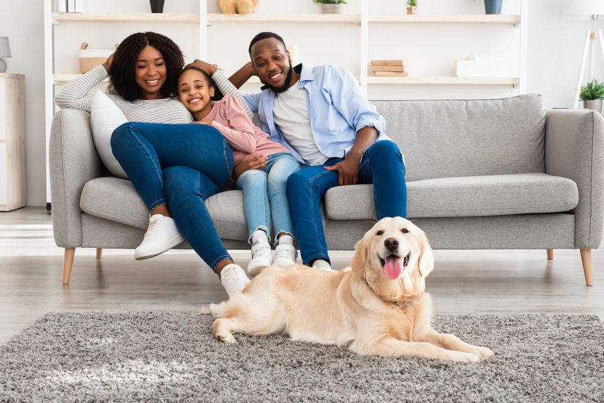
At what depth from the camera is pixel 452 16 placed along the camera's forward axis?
4583mm

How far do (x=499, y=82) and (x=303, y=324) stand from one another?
3444 millimetres

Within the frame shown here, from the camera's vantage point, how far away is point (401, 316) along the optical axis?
1.56m

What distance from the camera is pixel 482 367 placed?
56.5 inches

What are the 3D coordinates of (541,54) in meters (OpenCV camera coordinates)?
(1.84, -1.13, 4.84)

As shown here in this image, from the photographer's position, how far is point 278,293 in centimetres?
172

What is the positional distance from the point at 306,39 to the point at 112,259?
2577 mm

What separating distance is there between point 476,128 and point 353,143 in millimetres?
663

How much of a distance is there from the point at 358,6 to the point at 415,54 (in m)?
0.58

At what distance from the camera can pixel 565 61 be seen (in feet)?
15.8

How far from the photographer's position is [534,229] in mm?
2377

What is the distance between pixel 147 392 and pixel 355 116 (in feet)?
5.19

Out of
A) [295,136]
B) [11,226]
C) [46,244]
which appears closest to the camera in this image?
[295,136]

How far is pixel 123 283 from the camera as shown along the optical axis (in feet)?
8.10

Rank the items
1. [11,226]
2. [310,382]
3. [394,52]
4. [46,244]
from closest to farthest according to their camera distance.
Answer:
[310,382], [46,244], [11,226], [394,52]

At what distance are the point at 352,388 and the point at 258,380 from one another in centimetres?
21

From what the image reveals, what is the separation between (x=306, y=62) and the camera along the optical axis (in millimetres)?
4838

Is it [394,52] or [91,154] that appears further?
[394,52]

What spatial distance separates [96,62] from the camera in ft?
15.1

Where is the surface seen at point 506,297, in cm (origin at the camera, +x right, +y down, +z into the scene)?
(73, 34, 222)

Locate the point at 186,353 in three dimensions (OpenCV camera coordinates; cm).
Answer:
(-29, 38, 154)

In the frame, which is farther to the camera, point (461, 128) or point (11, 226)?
point (11, 226)

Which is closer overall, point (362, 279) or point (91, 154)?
point (362, 279)
